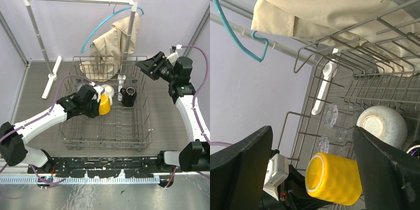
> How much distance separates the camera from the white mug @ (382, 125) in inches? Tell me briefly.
Around 14.1 inches.
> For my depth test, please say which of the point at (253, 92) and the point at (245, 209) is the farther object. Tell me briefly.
I'd go with the point at (253, 92).
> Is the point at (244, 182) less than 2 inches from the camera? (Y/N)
N
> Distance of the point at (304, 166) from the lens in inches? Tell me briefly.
Estimated at 31.0 inches.
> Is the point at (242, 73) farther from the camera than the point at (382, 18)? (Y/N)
Y
